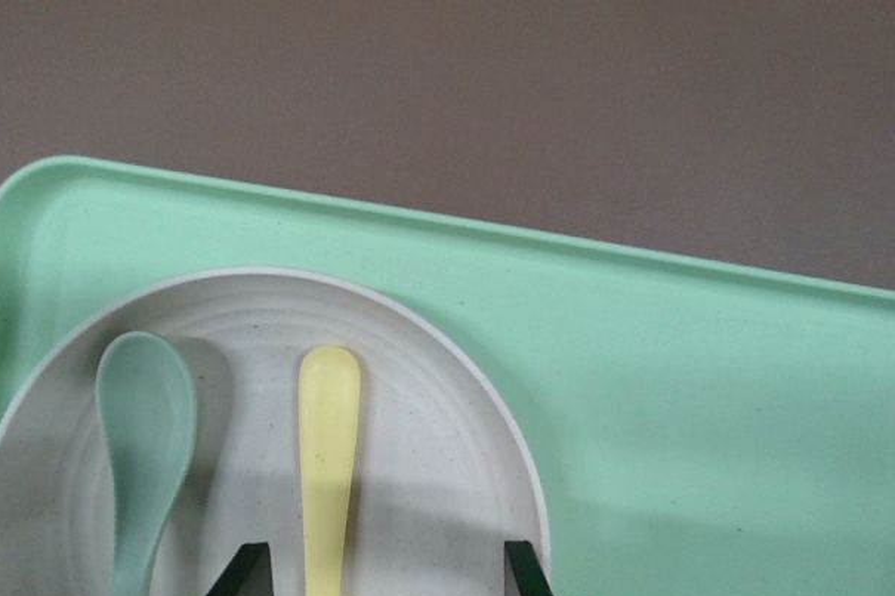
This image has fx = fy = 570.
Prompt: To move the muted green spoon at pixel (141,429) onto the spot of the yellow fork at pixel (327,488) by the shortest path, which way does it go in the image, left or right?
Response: right

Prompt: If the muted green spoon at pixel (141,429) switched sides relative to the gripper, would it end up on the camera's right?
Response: yes

